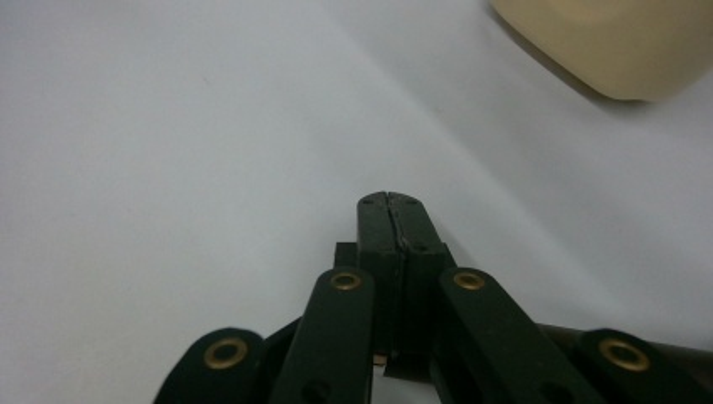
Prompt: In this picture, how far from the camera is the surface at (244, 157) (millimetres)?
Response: approx. 131mm

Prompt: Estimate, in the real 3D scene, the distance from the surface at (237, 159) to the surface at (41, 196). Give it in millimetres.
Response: approx. 71mm

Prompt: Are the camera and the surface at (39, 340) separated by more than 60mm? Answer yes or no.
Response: yes

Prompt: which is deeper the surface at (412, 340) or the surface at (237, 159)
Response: the surface at (237, 159)

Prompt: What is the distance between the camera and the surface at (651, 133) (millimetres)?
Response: approx. 127mm

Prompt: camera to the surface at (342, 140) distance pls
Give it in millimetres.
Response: approx. 132mm

